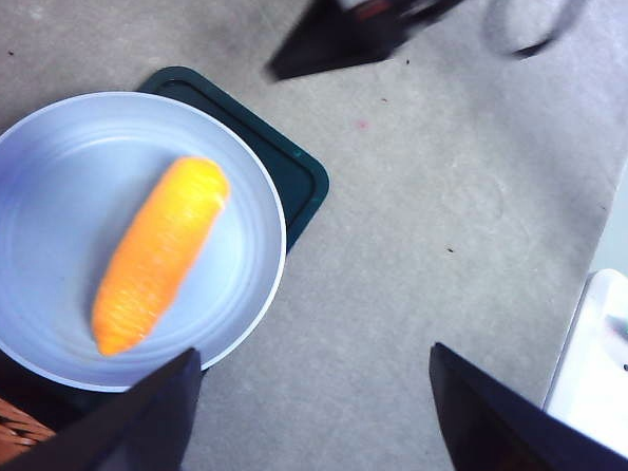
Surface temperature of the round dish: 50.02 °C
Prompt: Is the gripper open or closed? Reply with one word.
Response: Open

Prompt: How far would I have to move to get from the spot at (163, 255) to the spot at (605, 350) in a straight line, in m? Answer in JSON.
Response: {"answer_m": 0.385}

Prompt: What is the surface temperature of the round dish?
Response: The round dish has a surface temperature of 50.02 °C.

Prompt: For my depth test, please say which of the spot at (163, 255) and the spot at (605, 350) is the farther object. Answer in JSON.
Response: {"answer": "spot at (605, 350)"}

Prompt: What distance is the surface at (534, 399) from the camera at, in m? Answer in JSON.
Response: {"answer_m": 0.393}

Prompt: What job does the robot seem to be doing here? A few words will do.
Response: Moving food into or out of a dish

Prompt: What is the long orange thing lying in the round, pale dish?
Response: It looks like a toy carrot.

